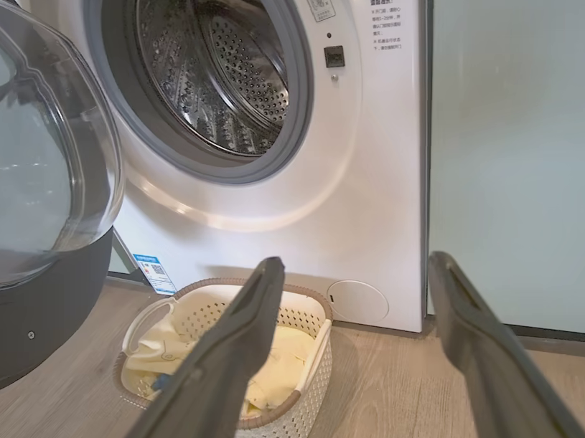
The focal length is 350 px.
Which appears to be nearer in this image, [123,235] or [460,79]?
[460,79]

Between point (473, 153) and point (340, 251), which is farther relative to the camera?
point (340, 251)

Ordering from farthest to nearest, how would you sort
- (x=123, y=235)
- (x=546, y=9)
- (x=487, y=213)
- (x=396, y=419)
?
1. (x=123, y=235)
2. (x=396, y=419)
3. (x=487, y=213)
4. (x=546, y=9)

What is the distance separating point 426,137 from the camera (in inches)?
15.69

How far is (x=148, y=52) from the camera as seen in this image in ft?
2.006

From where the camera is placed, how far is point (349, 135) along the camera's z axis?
445mm

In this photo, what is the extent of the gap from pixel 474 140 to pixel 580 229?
0.177 meters

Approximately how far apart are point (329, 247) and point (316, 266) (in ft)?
0.173

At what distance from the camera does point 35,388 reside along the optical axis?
0.750m

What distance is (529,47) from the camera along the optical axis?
300 millimetres

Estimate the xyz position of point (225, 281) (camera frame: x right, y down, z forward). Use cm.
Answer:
(-11.3, 10.9, 64.8)

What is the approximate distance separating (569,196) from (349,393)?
43.9 cm

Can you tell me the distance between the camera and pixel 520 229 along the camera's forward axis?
406mm

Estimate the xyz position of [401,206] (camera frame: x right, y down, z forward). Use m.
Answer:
(0.146, -0.017, 0.459)

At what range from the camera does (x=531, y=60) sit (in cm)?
30.4

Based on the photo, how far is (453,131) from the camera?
376 millimetres

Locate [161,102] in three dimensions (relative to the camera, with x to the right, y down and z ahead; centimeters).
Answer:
(-21.0, -19.1, 62.6)

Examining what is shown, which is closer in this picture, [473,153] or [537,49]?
[537,49]

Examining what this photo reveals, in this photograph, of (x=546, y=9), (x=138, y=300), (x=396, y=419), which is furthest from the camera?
(x=138, y=300)

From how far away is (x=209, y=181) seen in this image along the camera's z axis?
0.601 metres

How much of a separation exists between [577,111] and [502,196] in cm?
12.1

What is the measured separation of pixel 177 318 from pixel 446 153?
50.1 centimetres

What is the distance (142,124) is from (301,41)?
11.91 inches
